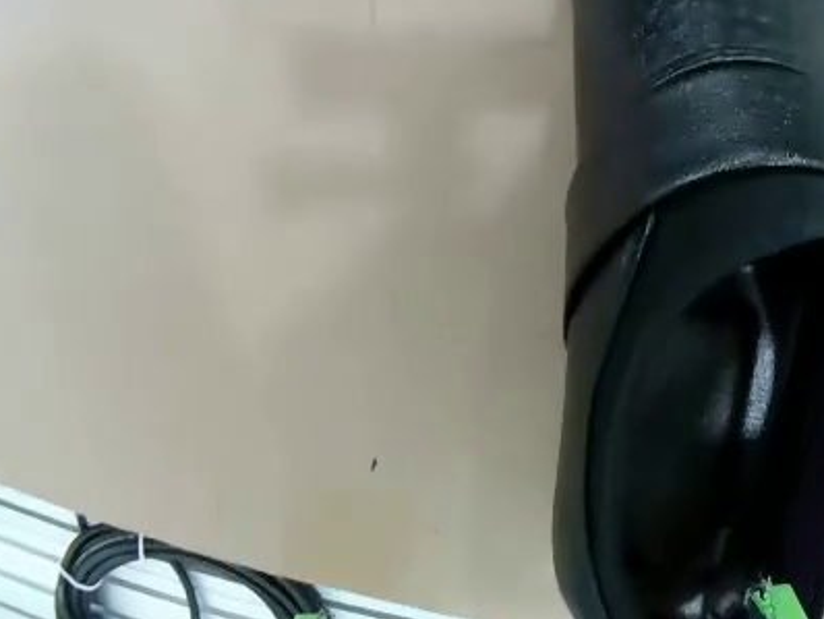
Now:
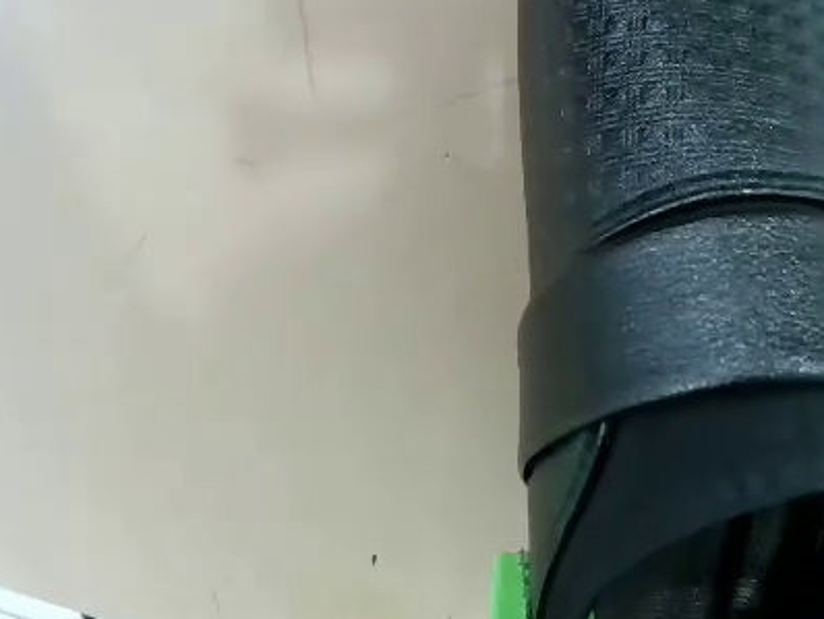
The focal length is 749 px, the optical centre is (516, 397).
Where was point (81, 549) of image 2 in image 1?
[96, 445]
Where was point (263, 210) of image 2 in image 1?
[320, 131]
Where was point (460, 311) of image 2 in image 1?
[478, 232]
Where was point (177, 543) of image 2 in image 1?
[191, 440]
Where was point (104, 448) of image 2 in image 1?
[138, 341]
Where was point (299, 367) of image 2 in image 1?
[331, 272]
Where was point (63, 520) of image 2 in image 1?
[83, 414]
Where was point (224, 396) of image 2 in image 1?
[260, 296]
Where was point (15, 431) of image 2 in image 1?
[53, 322]
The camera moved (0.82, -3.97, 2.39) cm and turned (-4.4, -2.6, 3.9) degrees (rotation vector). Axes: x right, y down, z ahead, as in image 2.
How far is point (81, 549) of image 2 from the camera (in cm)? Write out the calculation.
In image 1: (96, 445)
Lens distortion: too large to triangulate
Depth ≈ 20.4 cm
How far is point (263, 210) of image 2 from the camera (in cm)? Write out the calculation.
In image 1: (320, 131)
Lens distortion: too large to triangulate
Depth ≈ 16.1 cm
